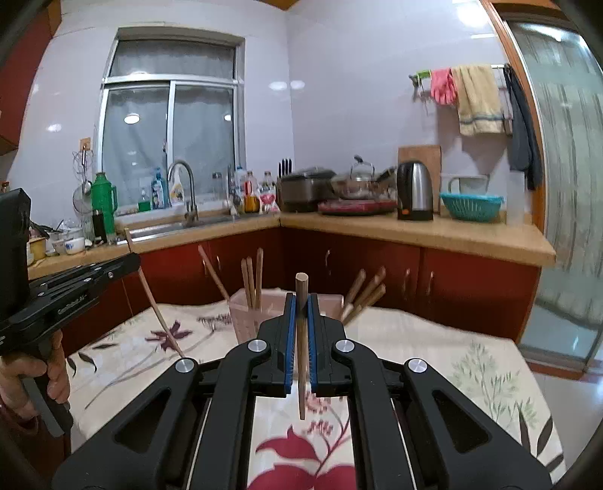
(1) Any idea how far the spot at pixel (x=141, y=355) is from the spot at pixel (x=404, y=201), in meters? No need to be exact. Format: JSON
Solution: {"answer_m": 0.9}
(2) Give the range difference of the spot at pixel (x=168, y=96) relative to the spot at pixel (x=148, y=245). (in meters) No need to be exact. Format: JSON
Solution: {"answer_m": 0.5}
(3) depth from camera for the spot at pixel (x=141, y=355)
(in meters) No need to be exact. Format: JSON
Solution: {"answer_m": 0.4}
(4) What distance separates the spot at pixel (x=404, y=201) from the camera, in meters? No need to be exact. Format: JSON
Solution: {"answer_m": 0.8}
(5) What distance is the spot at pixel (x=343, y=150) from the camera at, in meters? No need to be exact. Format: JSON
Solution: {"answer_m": 1.4}
